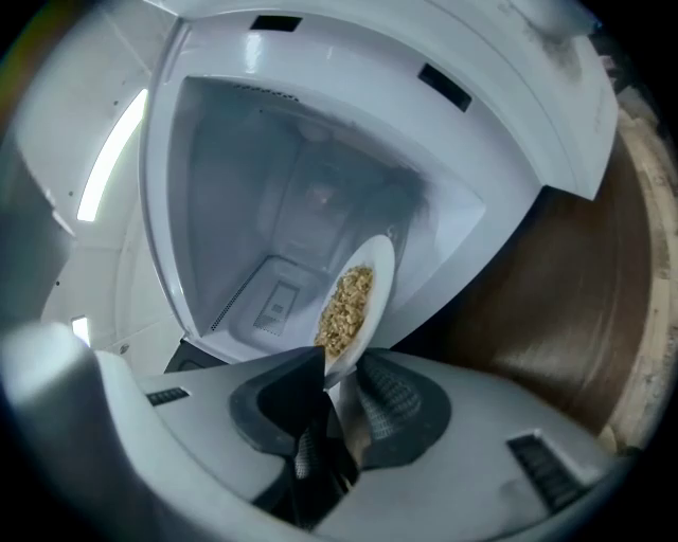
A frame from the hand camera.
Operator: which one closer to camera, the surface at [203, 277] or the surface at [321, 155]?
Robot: the surface at [203, 277]
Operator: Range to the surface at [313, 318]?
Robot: 316 millimetres
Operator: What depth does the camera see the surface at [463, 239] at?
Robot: 74 millimetres
